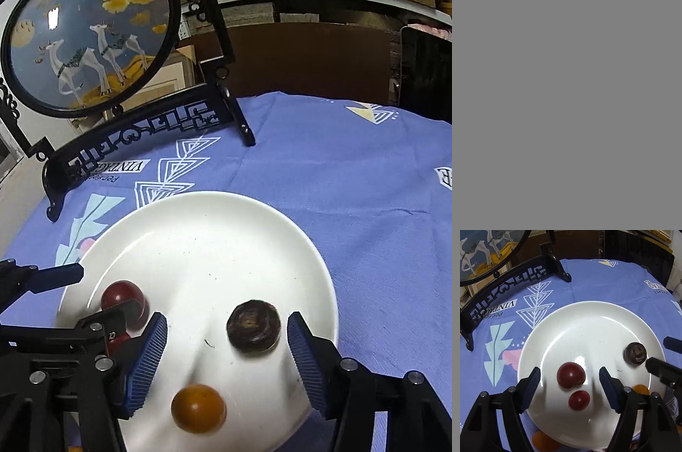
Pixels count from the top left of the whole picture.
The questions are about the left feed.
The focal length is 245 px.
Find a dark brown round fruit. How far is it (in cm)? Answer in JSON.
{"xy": [254, 326], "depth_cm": 16.4}
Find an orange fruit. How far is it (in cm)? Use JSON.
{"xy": [199, 407], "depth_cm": 13.1}
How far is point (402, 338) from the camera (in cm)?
15.2
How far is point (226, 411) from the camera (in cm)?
15.3
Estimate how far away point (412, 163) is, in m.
0.244
